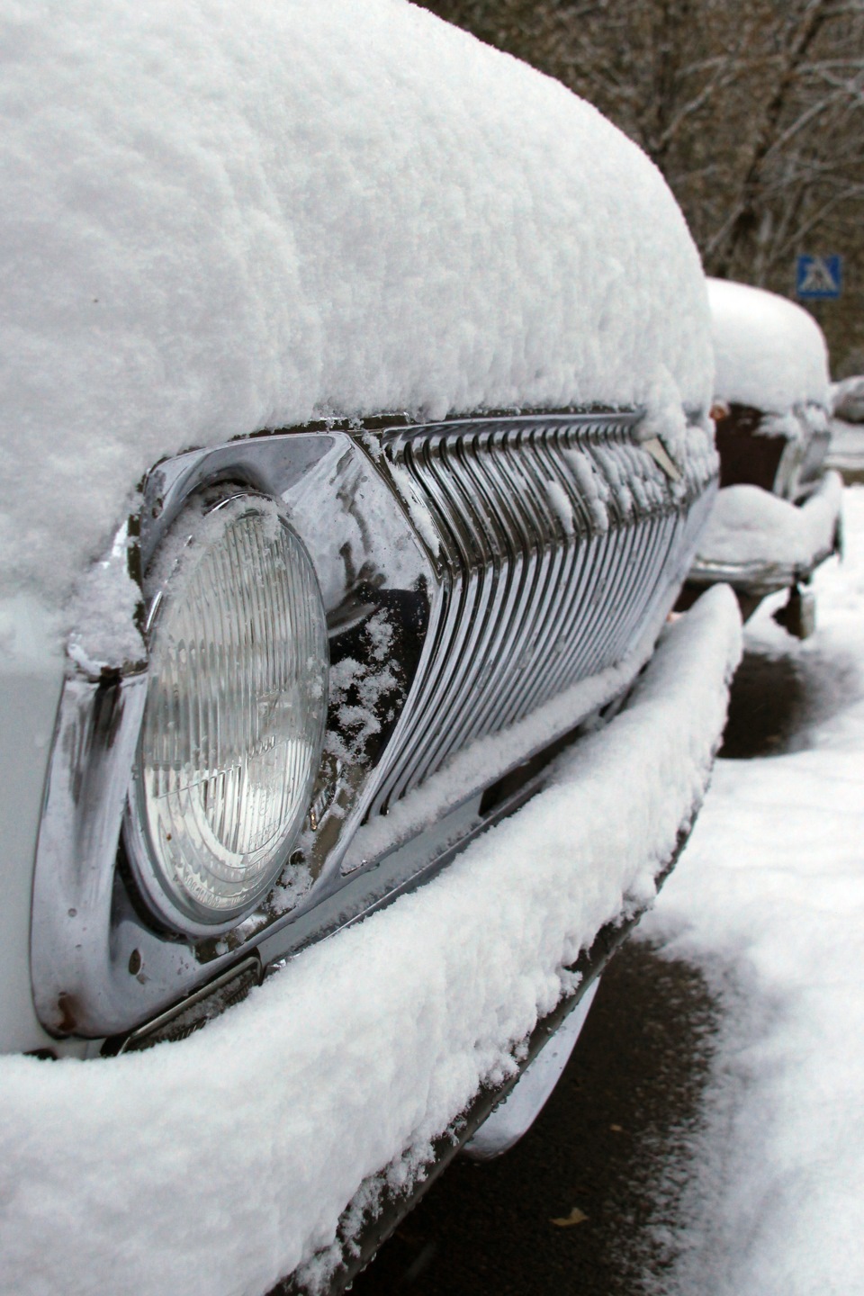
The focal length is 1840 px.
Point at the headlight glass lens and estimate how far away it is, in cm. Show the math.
Pixel: (229, 710)
Edges: (210, 924), (253, 497)
Size in the image = √((253 - 210)² + (924 - 497)²) = 429 px
Physical size ≈ 17.5 cm
Depth = focal length × physical size / size in the image = 1840 × 17.5 / 429 = 75.1 cm
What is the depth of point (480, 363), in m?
0.863
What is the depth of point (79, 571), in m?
0.699
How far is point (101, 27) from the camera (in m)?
0.719
